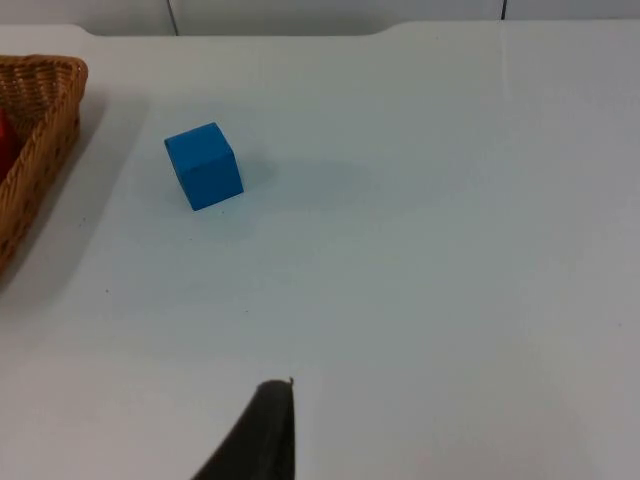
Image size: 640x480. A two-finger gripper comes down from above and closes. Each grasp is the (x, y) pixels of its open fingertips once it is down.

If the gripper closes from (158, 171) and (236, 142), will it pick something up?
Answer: Yes

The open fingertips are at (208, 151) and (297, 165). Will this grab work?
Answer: No

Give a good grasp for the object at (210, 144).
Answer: [[167, 185], [242, 157]]

